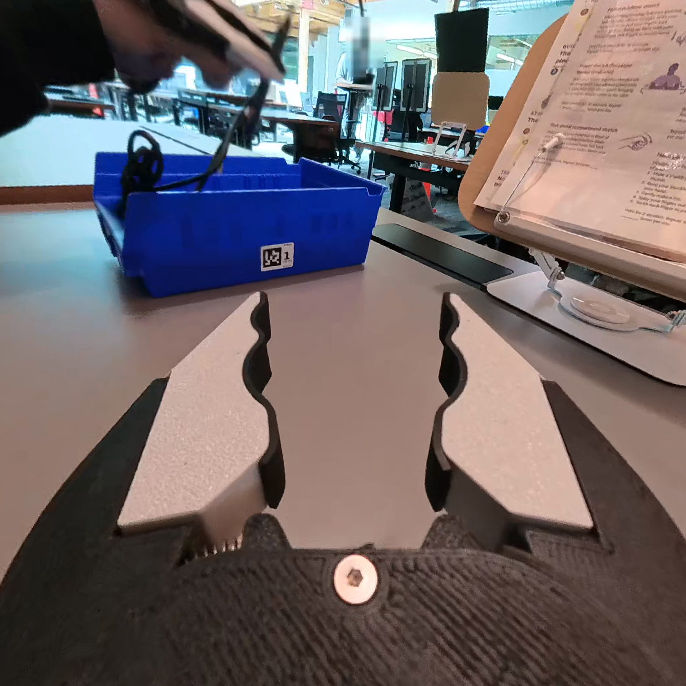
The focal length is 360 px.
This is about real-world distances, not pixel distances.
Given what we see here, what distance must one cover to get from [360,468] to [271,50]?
0.397m

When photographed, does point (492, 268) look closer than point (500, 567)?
No

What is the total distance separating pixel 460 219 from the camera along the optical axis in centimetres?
371.6

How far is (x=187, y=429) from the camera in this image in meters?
0.078

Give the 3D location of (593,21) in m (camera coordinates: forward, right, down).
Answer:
(0.329, 0.245, -0.313)

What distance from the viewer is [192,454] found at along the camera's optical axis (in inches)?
2.88

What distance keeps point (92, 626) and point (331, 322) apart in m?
0.313

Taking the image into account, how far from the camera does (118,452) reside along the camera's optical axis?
74 mm

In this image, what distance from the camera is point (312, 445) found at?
0.231 meters

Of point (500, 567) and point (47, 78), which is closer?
point (500, 567)

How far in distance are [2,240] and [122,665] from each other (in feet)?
1.860

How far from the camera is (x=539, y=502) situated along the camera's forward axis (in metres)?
0.063

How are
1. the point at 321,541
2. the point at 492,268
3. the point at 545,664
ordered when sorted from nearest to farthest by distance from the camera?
1. the point at 545,664
2. the point at 321,541
3. the point at 492,268

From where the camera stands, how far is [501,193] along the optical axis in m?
0.353

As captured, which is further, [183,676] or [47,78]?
[47,78]

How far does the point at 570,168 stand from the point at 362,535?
359mm

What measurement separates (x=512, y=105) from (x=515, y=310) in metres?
0.223

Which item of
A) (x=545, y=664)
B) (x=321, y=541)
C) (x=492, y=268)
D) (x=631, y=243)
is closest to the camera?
(x=545, y=664)

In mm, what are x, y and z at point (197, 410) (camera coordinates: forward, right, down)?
(82, -32, 14)

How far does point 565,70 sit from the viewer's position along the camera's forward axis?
34.0 centimetres

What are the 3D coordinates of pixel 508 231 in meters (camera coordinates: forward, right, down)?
(0.353, 0.168, -0.113)

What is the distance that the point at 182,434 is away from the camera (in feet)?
0.253

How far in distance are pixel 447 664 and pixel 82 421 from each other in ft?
0.834
